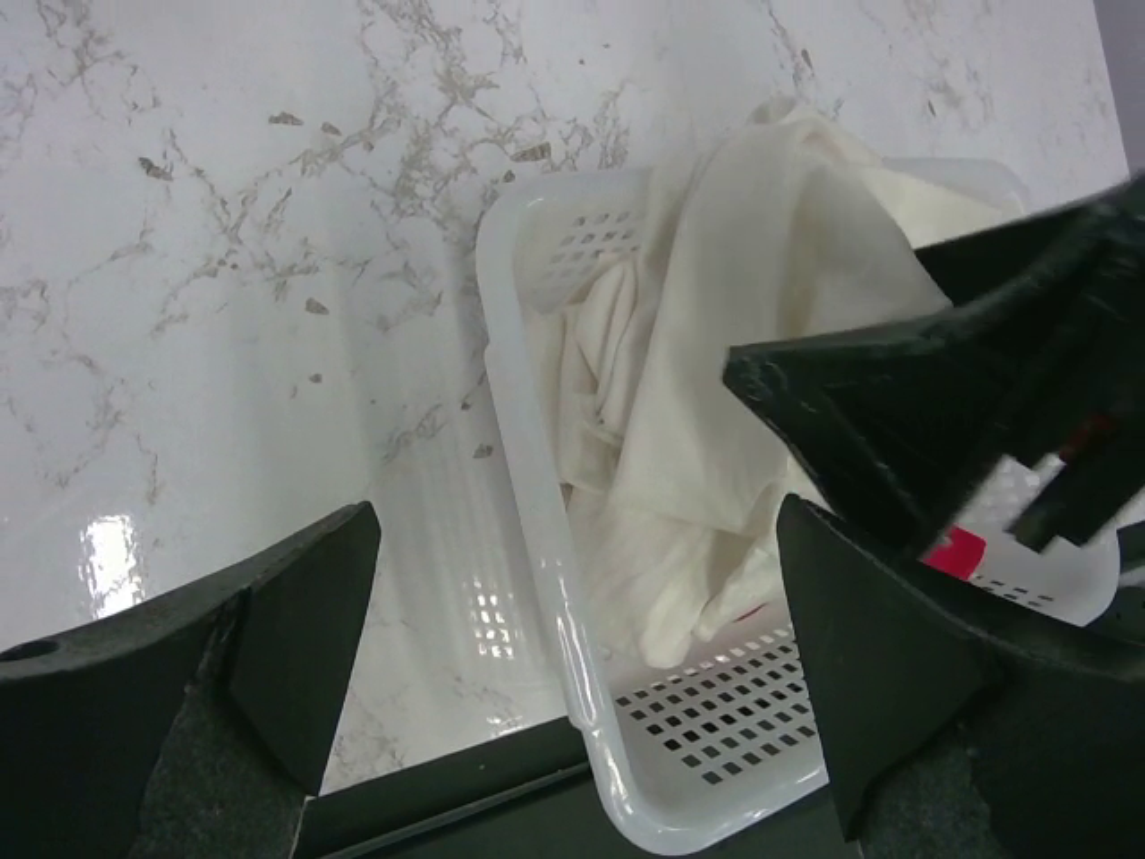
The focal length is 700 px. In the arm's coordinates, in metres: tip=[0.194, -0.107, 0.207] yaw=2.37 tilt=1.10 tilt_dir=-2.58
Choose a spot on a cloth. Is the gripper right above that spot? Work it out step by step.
Cloth: at (777, 237)
Where the gripper would land: (399, 538)
Error right in the picture ≈ 0.093 m
Error up in the picture ≈ 0.098 m
Picture right, in the arm's axes = (cos(yaw), sin(yaw)) = (cos(2.37), sin(2.37)) = (-0.717, 0.697)
Picture up, in the arm's axes = (-sin(yaw), cos(yaw)) = (-0.697, -0.717)
Move = error right × picture right + error up × picture up = 0.093 × (-0.717, 0.697) + 0.098 × (-0.697, -0.717) = (-0.135, -0.005) m
New position = tip + move = (0.194, -0.107) + (-0.135, -0.005) = (0.059, -0.112) m
Length of the move = √((-0.135)² + (-0.005)²) = 0.135 m
Lined up (within 0.02 m)? 0.135 ≥ 0.02, so no
